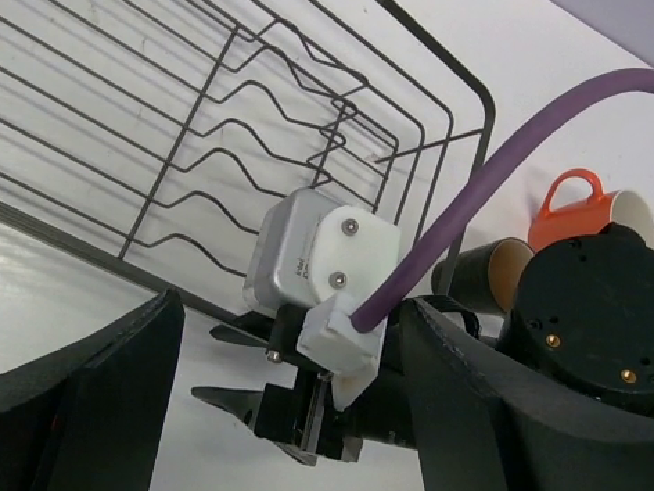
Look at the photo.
In the comparison between the spot at x=105, y=118 and the spot at x=559, y=117, the closer to the camera is the spot at x=559, y=117.
In this image, the depth of the spot at x=7, y=135 is roughly 34 cm.
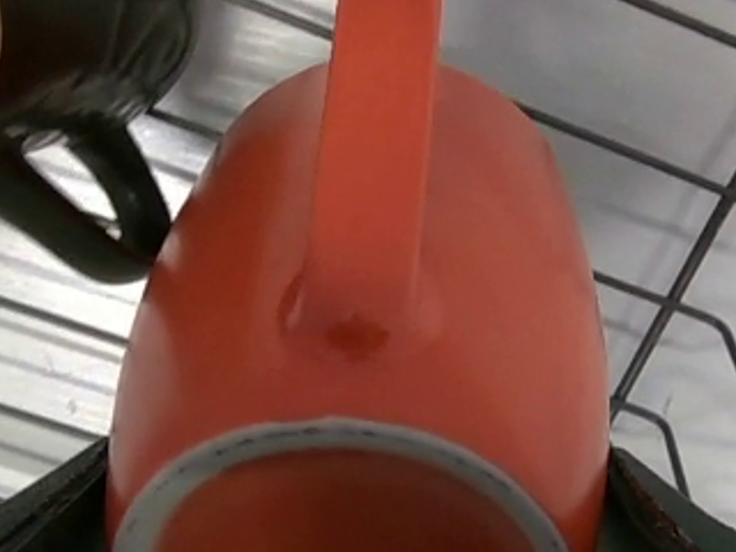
In the comparison between the spot at x=194, y=210 and the spot at x=557, y=150, the closer to the camera is the spot at x=194, y=210.
In this image, the depth of the spot at x=681, y=79 is roughly 22 cm.
